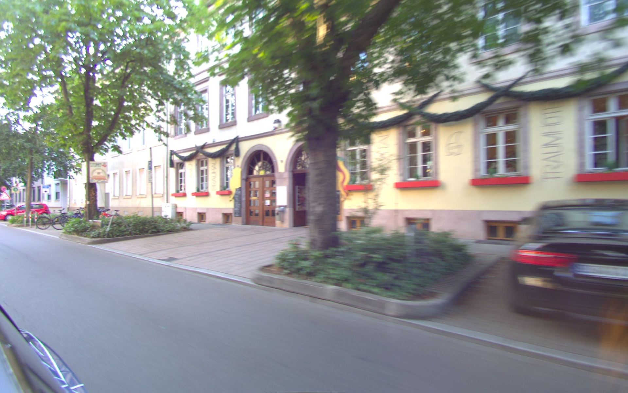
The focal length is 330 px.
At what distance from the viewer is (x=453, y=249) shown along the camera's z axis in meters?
6.10

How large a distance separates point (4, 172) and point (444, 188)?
1438 inches

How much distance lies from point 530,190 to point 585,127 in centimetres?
188

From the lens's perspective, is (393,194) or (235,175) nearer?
(393,194)

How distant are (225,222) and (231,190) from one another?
1867 mm

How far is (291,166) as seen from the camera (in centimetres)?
1462

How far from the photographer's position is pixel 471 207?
9689 millimetres

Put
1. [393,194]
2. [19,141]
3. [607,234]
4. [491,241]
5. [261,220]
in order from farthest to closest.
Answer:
[19,141], [261,220], [393,194], [491,241], [607,234]

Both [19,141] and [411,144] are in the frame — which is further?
[19,141]

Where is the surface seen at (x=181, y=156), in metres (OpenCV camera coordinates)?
(-7.99, -2.36, 20.36)

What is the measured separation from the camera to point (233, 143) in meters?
17.0

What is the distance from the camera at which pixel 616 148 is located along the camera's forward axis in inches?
310

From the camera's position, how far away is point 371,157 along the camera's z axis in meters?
11.8

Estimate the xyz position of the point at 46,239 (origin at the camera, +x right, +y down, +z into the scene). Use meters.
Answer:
(-11.26, 1.83, 14.00)

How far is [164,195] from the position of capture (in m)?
21.8

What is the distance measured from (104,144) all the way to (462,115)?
1466cm

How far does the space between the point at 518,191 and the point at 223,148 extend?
13.7 metres

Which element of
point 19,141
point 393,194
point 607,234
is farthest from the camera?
point 19,141

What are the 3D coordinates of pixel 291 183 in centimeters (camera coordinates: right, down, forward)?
(-79, -51, 1467)

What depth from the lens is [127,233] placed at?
42.4ft

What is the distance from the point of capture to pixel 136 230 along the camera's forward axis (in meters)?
13.3

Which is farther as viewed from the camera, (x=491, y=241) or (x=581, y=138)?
(x=491, y=241)

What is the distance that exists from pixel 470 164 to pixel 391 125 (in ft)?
9.44
